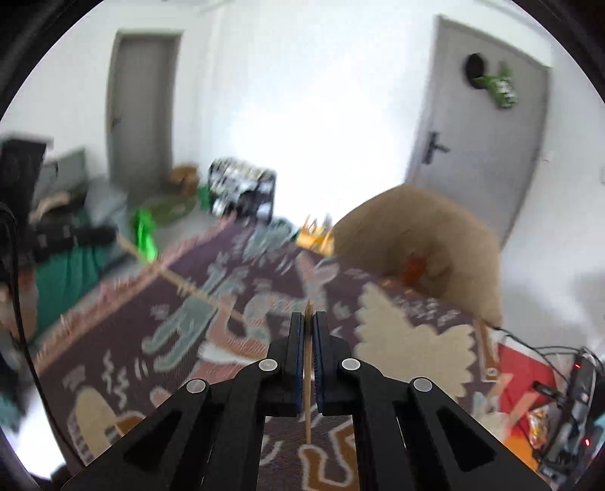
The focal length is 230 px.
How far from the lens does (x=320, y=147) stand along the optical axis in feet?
5.158

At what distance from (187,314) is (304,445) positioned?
0.845 ft

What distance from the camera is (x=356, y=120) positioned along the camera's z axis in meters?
1.351

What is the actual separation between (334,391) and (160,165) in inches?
111.78

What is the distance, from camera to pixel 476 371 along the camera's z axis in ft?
0.975

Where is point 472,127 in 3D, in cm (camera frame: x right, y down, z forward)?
(102.9, -82.4, 99.3)

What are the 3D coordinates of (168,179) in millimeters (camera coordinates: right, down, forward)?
(-1620, -948, 2277)

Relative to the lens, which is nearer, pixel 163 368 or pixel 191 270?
pixel 163 368

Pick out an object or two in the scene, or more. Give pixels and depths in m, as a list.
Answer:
- blurred white spork [217,355]: 0.282 m

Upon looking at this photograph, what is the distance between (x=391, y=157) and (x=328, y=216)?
69.7 cm

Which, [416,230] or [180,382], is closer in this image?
[180,382]

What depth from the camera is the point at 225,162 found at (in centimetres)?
185.7

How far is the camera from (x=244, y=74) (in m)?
1.483

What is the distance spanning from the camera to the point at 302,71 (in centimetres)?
129.8

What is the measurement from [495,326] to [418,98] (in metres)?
1.374

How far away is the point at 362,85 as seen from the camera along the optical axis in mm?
1196

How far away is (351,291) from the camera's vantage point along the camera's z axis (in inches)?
17.14
